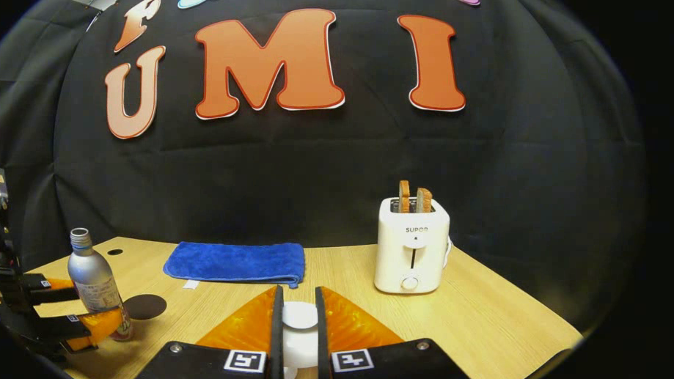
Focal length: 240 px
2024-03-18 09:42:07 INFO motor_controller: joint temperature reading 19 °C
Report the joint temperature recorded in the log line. The recorded joint temperature is 19 °C.
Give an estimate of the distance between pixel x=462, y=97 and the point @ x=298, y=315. 597 mm
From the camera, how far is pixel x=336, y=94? 484 mm
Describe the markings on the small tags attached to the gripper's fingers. Black and white square marker patterns
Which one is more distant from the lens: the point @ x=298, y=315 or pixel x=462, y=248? pixel x=462, y=248
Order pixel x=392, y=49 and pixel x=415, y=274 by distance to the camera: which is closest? pixel x=415, y=274
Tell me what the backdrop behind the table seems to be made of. It seems to be made of black fabric.
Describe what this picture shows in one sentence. A gripper reaches over a wooden table holding a white toaster with bread in it, a folded blue towel and a silver bottle, in front of a black cloth backdrop with large letters on it.
